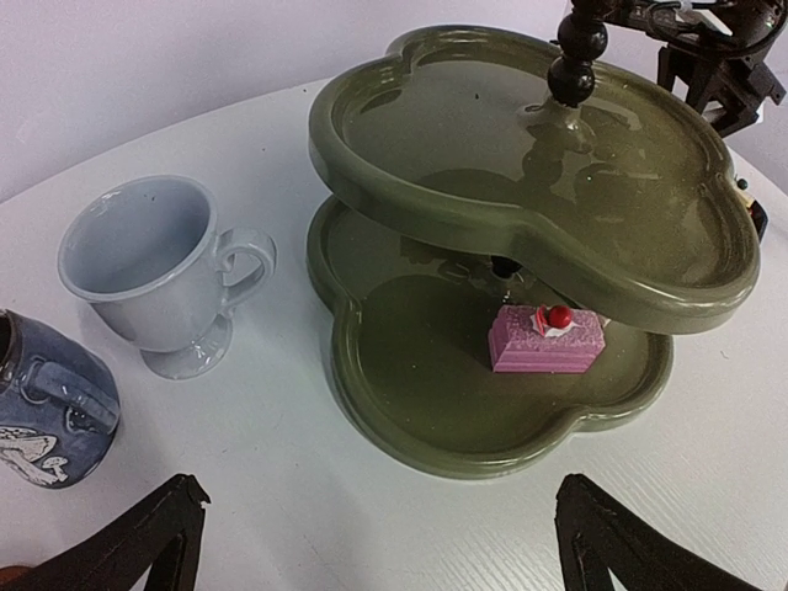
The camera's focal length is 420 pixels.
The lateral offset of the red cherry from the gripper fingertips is 10.2 cm to the right.
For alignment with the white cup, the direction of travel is left.
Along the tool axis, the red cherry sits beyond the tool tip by 13.5 cm.
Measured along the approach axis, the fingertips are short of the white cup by 15.1 cm.
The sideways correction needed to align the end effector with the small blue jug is 16.3 cm to the left.
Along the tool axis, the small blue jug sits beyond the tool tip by 5.2 cm.
